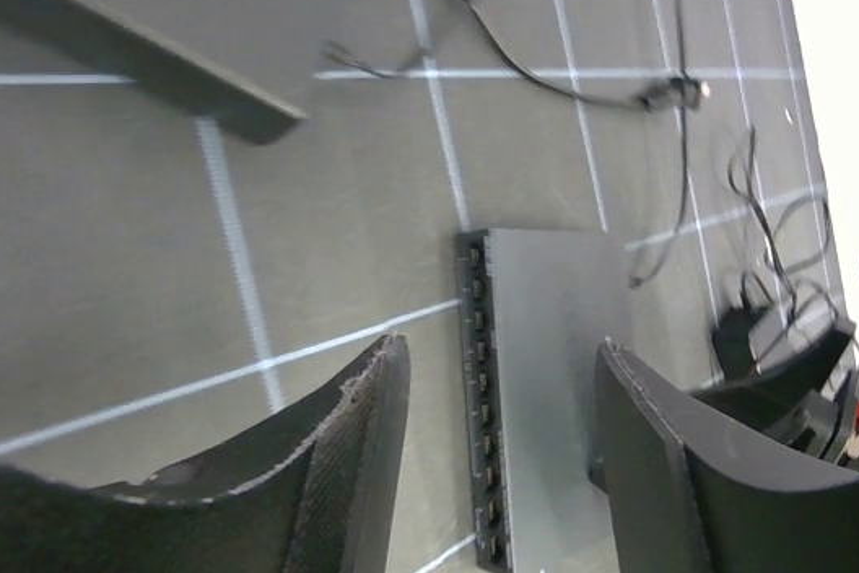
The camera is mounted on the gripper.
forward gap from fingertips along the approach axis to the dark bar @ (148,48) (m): 0.096
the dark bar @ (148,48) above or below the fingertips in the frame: above
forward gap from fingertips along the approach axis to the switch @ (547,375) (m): 0.077
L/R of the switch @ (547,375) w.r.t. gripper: right
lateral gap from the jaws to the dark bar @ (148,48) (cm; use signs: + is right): -10.7
